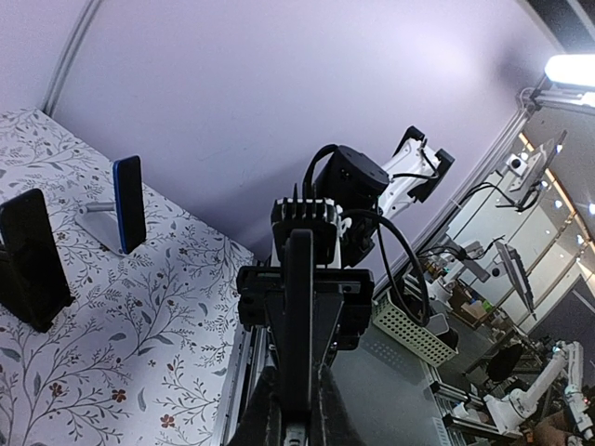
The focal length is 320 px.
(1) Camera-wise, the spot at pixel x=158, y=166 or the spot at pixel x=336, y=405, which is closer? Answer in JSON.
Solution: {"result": "spot at pixel x=336, y=405"}
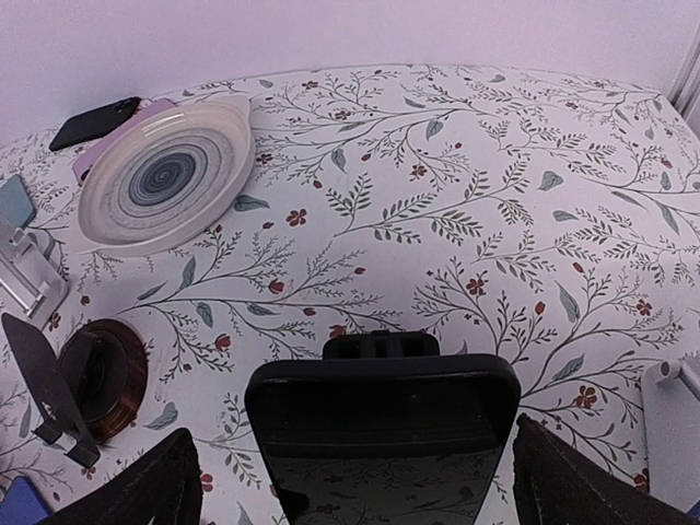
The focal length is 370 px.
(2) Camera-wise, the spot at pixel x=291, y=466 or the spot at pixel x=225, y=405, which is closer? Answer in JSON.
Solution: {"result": "spot at pixel x=291, y=466"}
